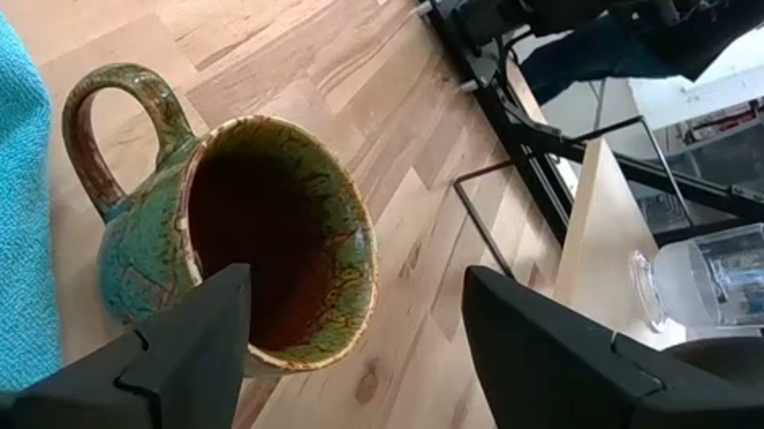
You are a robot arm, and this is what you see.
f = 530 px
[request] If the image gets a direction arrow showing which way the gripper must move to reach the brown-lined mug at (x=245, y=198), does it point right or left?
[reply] left
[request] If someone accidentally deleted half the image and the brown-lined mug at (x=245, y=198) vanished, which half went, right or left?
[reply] left
